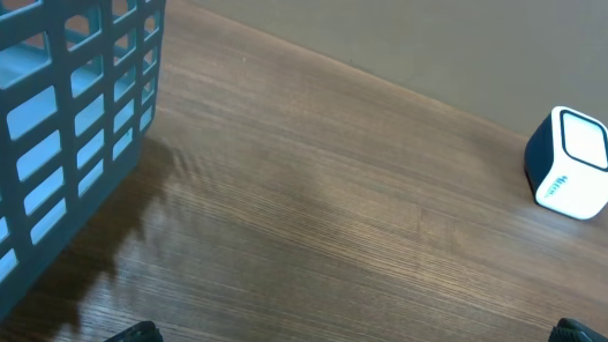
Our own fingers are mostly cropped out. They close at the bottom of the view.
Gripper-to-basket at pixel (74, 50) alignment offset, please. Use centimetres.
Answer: left 12.1 / up 6.3
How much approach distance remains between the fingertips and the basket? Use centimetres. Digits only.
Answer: 10.1
